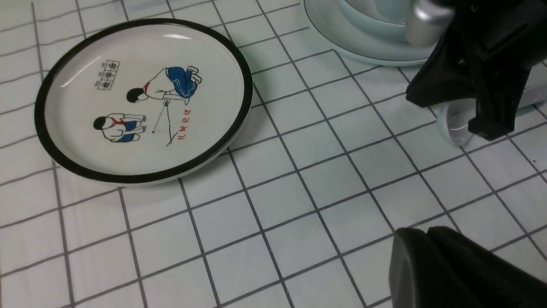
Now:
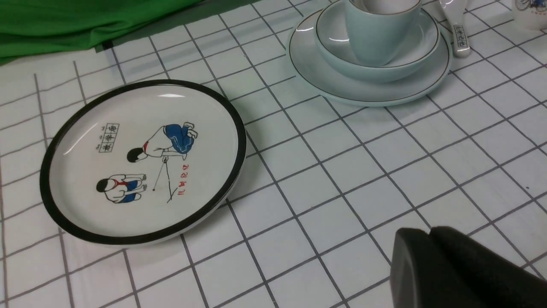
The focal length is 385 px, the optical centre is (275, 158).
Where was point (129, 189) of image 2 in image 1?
[127, 129]
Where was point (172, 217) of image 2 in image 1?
[171, 160]
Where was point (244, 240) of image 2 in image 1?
[243, 189]
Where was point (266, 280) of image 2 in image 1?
[263, 230]
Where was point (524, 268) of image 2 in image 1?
[521, 240]
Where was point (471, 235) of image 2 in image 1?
[473, 203]
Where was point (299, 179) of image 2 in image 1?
[304, 133]
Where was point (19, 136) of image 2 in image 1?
[14, 65]
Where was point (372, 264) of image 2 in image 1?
[371, 223]
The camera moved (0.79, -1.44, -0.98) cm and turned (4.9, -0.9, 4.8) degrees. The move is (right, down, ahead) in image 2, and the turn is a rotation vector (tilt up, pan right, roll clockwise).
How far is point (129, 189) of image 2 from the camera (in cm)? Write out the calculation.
Match in image 1: (127, 129)
Lens distortion: small
Corrected for the turn = (127, 129) rotated by (-4.9, 0.9, -4.8) degrees = (134, 174)
Parallax in y = 174 − 189 = -15 px
Pixels from centre = 174 − 158 = 16 px
Depth = (focal length × move down − pixels from centre × move ahead) ÷ parallax = (385 × (-1.44) − 16 × (-0.98)) ÷ (-15) = (-554.4 − (-15.68)) ÷ (-15) = -538.72 ÷ (-15) = 35.9 cm
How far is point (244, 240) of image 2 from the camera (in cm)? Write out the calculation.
Match in image 1: (243, 189)
Lens distortion: small
Corrected for the turn = (243, 189) rotated by (-4.9, 0.9, -4.8) degrees = (253, 225)
Parallax in y = 225 − 240 = -15 px
Pixels from centre = 225 − 158 = 67 px
Depth = (focal length × move down − pixels from centre × move ahead) ÷ parallax = (385 × (-1.44) − 67 × (-0.98)) ÷ (-15) = (-554.4 − (-65.66)) ÷ (-15) = -488.74 ÷ (-15) = 32.6 cm
